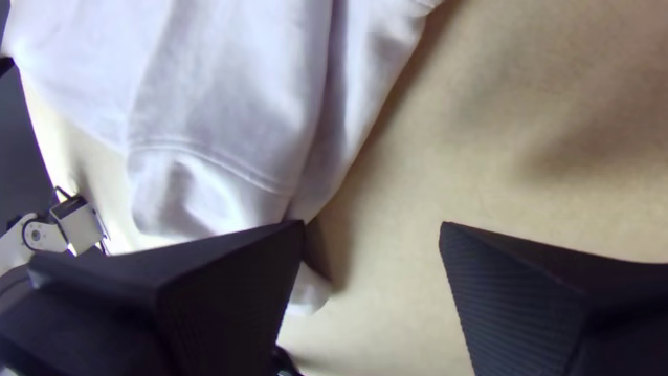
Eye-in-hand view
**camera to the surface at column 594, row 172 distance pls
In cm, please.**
About 9.7 cm

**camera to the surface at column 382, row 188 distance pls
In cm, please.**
About 14.4 cm

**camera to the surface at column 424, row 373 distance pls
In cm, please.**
About 19.8 cm

